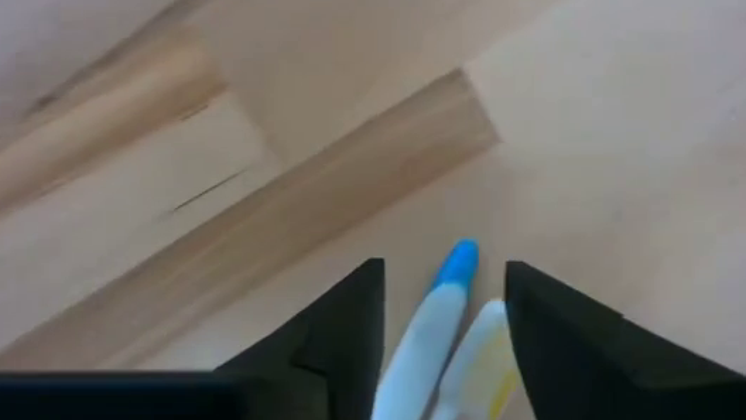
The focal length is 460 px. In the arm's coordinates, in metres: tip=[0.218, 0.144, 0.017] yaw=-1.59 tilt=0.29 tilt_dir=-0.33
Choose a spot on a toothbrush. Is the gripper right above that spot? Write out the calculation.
Toothbrush: at (410, 378)
Going straight down, the gripper lands at: (438, 266)
Offset right in the image ≈ -0.007 m
Offset up in the image ≈ -0.030 m
Image right, in the arm's axes = (cos(yaw), sin(yaw)) = (cos(-1.59), sin(-1.59)) = (-0.019, -1.000)
Image up, in the arm's axes = (-sin(yaw), cos(yaw)) = (1.000, -0.019)
Move = offset right × image right + offset up × image up = -0.007 × (-0.019, -1.000) + (-0.030) × (1.000, -0.019) = (-0.030, 0.008) m
Target = tip + move = (0.218, 0.144) + (-0.030, 0.008) = (0.188, 0.152) m
Length of the move = √((-0.030)² + 0.008²) = 0.031 m
Lined up (within 0.02 m)? 0.031 ≥ 0.02, so no
